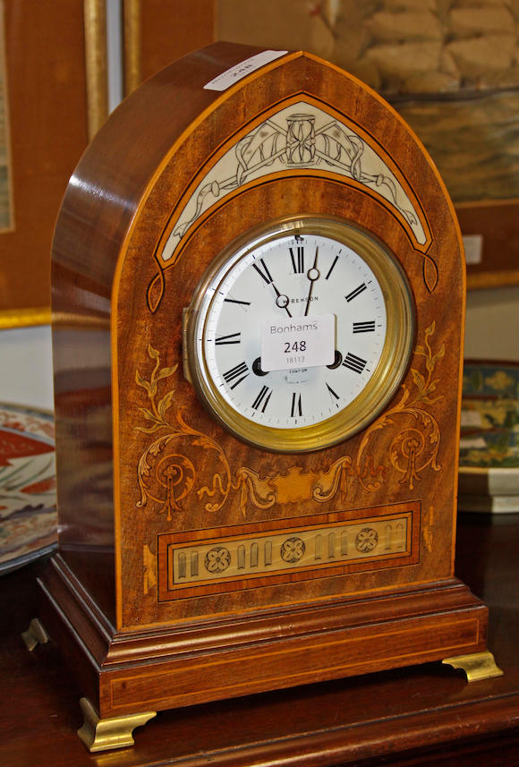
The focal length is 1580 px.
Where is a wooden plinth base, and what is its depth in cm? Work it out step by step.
Pixel: (254, 645)
Edges: (68, 656), (483, 627)
Size in pixels = sqrt((483 - 68)**2 + (656 - 627)**2) = 416 px
Physical size ~ 21.4 cm
Distance from the camera = focal length * physical size / size in pixels = 1580 * 21.4 / 416 = 81.3 cm
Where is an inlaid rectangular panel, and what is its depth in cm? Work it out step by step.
Pixel: (285, 550)
Edges: (158, 568), (416, 527)
Size in pixels = sqrt((416 - 158)**2 + (568 - 527)**2) = 261 px
Physical size ~ 13.4 cm
Distance from the camera = focal length * physical size / size in pixels = 1580 * 13.4 / 261 = 81.1 cm
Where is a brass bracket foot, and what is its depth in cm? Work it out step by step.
Pixel: (108, 728)
Edges: (78, 729), (156, 715)
Size in pixels = sqrt((156 - 78)**2 + (729 - 715)**2) = 79 px
Physical size ~ 3.9 cm
Distance from the camera = focal length * physical size / size in pixels = 1580 * 3.9 / 79 = 78.0 cm
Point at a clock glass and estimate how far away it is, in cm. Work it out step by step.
Pixel: (299, 333)
Edges: (231, 430), (369, 234)
Size in pixels = sqrt((369 - 231)**2 + (430 - 234)**2) = 240 px
Physical size ~ 11.8 cm
Distance from the camera = focal length * physical size / size in pixels = 1580 * 11.8 / 240 = 77.7 cm
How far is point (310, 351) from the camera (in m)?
0.789
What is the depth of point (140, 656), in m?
0.786
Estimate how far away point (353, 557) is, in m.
0.826
